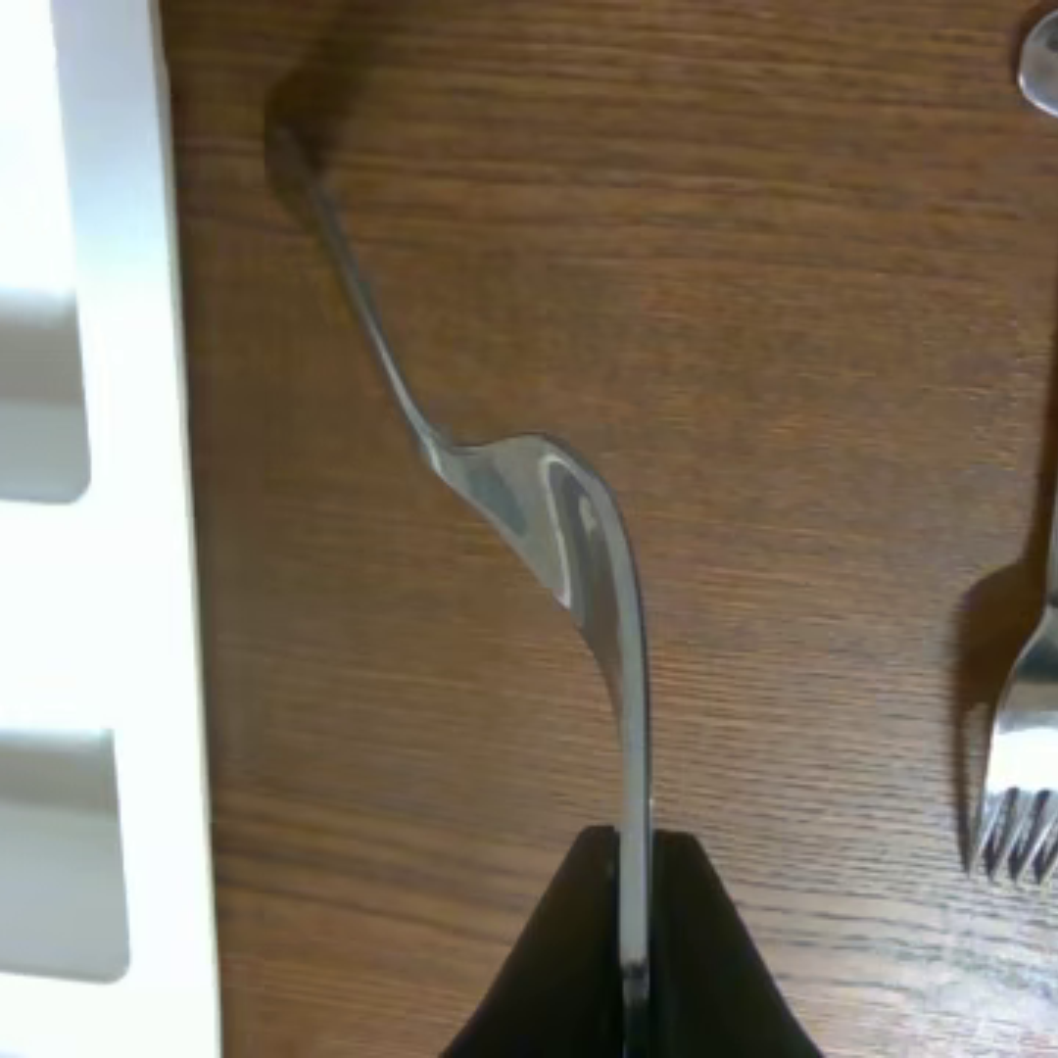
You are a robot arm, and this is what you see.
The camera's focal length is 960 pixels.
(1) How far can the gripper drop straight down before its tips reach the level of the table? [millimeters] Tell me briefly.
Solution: The tool tip's height over the table is 120 mm.
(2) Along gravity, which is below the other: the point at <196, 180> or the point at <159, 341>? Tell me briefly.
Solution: Of the point at <196, 180> and the point at <159, 341>, the point at <196, 180> is lower.
